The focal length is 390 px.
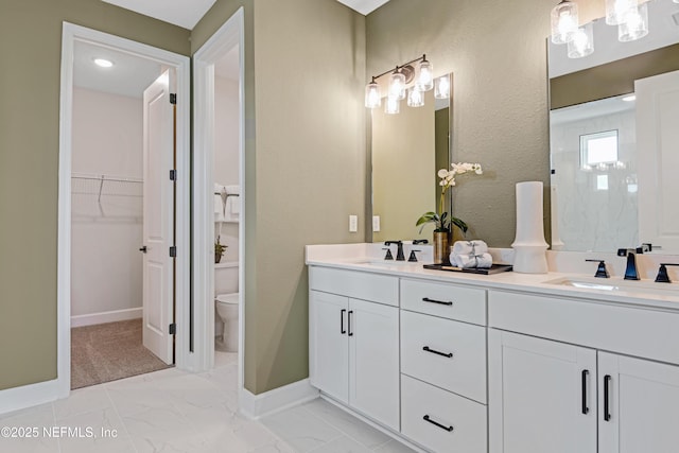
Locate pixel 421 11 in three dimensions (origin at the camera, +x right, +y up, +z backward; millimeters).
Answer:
(515, 1349, -2418)

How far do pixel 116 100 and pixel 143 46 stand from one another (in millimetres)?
2067

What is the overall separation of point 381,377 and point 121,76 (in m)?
3.93

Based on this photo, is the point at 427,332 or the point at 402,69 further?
the point at 402,69

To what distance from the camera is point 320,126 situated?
2486 mm

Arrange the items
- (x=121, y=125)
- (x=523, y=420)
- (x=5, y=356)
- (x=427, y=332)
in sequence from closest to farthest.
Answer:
1. (x=523, y=420)
2. (x=427, y=332)
3. (x=5, y=356)
4. (x=121, y=125)

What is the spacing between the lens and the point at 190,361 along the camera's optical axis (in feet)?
9.50

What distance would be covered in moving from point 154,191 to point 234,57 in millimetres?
1443

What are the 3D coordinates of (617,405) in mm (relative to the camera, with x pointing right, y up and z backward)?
(842, -542, -1168)

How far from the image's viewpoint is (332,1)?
8.50 feet

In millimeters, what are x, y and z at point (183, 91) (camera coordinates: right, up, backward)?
(-1189, 1024, -2934)

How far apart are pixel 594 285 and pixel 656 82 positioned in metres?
0.85

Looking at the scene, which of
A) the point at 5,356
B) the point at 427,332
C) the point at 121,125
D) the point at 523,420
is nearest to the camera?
the point at 523,420

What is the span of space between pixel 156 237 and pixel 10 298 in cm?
104

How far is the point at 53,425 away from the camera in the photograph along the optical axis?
6.84 feet

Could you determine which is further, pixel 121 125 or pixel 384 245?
pixel 121 125

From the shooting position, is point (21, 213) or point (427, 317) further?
point (21, 213)

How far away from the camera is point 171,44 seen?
290 centimetres

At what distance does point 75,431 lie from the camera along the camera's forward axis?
6.68 ft

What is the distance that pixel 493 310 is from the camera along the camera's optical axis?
1461 mm

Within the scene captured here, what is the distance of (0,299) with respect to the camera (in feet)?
7.34

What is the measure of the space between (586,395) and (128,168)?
4.80 m

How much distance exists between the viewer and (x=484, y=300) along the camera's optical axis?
1.49m
